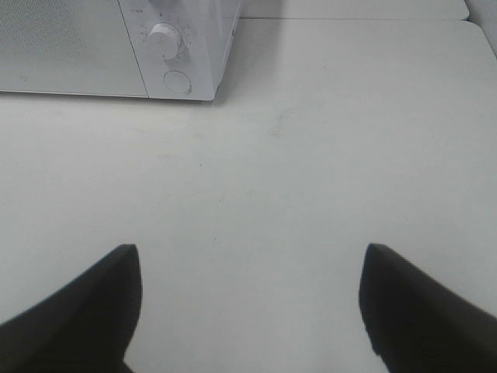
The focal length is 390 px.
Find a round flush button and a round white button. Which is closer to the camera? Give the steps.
Round flush button: pixel (176, 81), depth ≈ 50.4 cm
Round white button: pixel (166, 44), depth ≈ 44.5 cm
Depths: 44.5 < 50.4
Closer to the camera: round white button
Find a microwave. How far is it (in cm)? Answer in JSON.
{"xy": [130, 48], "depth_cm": 47.5}
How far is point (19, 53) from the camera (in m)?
0.50
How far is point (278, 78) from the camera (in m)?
0.57
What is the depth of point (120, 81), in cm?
51.8
